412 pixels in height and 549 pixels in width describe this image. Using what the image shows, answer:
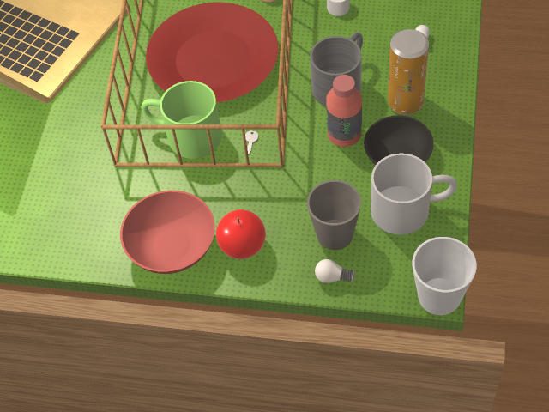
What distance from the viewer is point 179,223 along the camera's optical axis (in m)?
1.455

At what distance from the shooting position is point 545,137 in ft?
8.704

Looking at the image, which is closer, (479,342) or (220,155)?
(479,342)

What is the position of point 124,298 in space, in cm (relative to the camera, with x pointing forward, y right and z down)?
(247.8, -35.6, 21.9)

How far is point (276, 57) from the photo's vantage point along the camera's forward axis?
5.212ft

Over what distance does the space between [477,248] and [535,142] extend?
35.6 cm

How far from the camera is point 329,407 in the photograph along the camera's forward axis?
101.2cm

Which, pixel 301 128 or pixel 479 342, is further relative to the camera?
pixel 301 128

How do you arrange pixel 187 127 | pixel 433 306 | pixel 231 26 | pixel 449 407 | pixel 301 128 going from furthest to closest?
pixel 231 26 > pixel 301 128 > pixel 187 127 > pixel 433 306 > pixel 449 407

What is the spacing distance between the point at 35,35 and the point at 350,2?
505 mm

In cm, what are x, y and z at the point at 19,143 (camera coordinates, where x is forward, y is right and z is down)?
(155.7, -38.1, -9.3)

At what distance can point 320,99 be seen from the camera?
1.552 meters

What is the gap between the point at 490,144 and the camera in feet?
8.702

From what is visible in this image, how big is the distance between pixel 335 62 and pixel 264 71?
10.9 centimetres

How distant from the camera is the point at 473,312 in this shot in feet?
7.872

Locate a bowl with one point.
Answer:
[398, 138]

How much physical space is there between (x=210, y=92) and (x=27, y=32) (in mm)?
369

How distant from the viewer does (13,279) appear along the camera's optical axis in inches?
56.85
